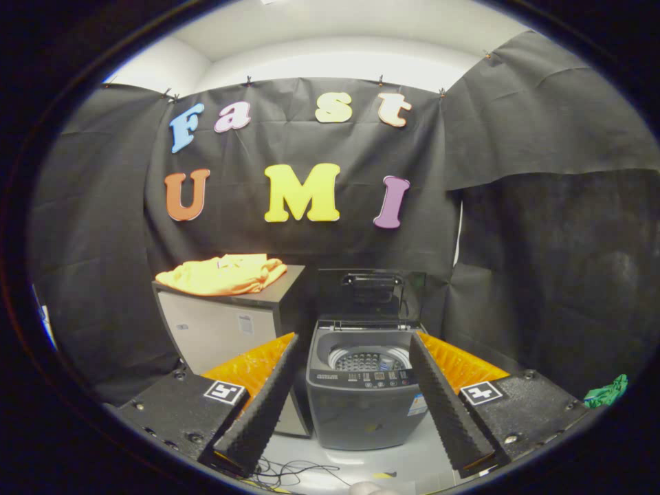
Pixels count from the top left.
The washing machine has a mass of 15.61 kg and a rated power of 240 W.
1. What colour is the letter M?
Yellow
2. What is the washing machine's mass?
The washing machine's mass is 15.61 kg.
3. Depth ordering question: the spot at pixel (331, 108) in front of the spot at pixel (384, 389) relative to the camera?
No.
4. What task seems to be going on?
Loading laundry into a washing machine
5. Find the depth of the spot at pixel (227, 313).
~48.0 cm.
6. Which is the more faraway one, the spot at pixel (388, 193) or the orange garment at pixel (223, 273)?
The spot at pixel (388, 193).
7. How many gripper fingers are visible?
Two
